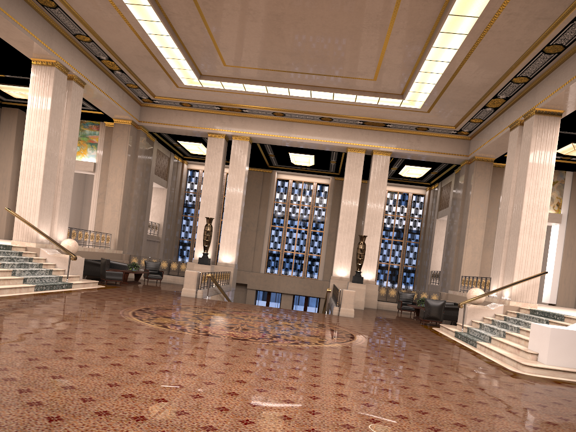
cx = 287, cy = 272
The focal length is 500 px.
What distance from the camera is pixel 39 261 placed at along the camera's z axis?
13973 mm

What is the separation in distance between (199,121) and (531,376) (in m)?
16.3

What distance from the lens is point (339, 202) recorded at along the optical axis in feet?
88.2

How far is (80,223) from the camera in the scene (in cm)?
2843

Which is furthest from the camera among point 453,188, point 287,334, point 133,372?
point 453,188

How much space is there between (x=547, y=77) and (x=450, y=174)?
980 centimetres

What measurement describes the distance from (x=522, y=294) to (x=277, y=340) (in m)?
8.05

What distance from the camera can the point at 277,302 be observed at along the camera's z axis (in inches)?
1076

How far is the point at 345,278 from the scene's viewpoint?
66.2 ft

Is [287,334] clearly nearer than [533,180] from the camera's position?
Yes

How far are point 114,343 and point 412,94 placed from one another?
13137 mm

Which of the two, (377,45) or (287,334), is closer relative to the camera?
(287,334)

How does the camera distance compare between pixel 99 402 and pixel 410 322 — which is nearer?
pixel 99 402

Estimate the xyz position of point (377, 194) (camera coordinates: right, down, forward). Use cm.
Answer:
(361, -318, 2009)

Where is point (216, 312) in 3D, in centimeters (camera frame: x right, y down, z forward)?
(-173, 96, 1207)

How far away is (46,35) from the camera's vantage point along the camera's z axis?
529 inches

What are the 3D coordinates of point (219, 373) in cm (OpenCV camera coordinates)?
(-80, 118, 583)

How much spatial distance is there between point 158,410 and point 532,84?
46.3 feet

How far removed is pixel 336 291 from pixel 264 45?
7925mm

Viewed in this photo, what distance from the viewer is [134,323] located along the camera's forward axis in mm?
8818

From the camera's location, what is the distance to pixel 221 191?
828 inches

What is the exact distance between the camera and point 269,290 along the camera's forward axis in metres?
26.8

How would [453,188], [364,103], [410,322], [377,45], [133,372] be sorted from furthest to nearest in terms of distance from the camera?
[453,188] > [364,103] > [410,322] > [377,45] > [133,372]
